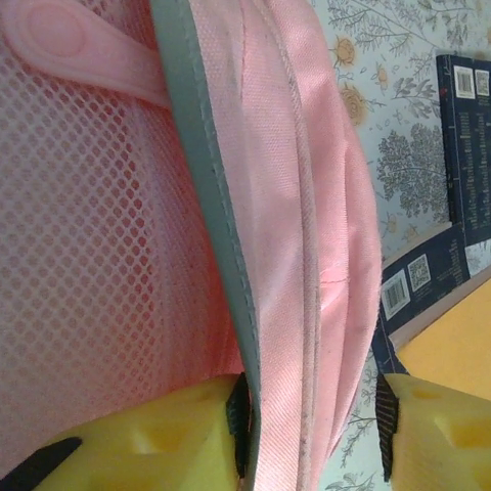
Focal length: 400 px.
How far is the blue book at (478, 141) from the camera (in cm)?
40.9
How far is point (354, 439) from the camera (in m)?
0.29
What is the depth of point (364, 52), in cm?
30.1
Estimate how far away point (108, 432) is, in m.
0.07
